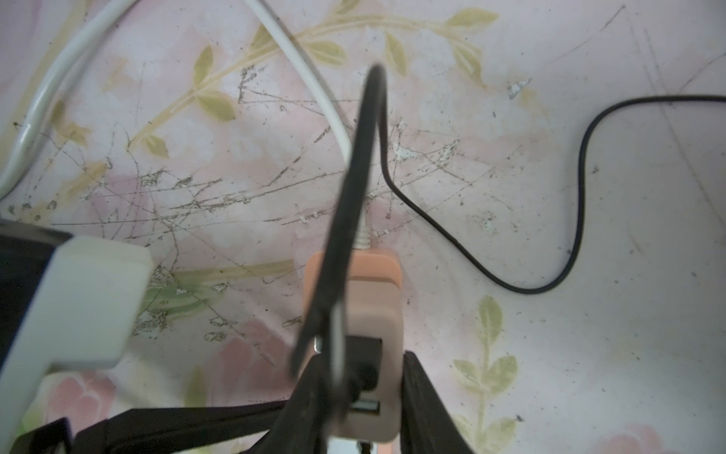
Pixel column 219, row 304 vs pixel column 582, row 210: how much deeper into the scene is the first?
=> Approximately 2.4 cm.
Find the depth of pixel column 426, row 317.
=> Approximately 15.1 cm.
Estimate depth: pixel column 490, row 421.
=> Approximately 14.6 cm.
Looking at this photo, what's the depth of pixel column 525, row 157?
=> Approximately 14.5 cm.
